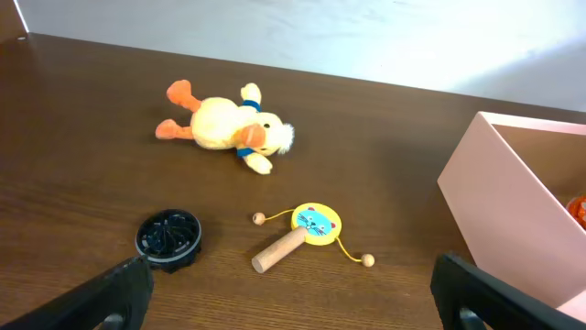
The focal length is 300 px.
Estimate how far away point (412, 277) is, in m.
0.268
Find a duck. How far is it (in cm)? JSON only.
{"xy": [229, 126], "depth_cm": 33.7}
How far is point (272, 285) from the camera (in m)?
0.245
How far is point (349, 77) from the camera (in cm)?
60.1
